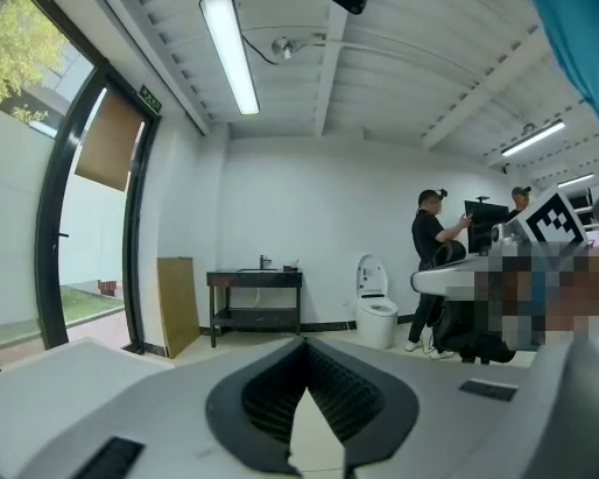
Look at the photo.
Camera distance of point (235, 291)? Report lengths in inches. 84.3
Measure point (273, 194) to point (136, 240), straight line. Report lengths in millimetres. 1647
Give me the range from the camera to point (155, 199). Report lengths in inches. 57.2
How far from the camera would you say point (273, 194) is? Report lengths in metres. 2.256
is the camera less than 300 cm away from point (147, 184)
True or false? True
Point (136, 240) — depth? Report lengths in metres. 1.396
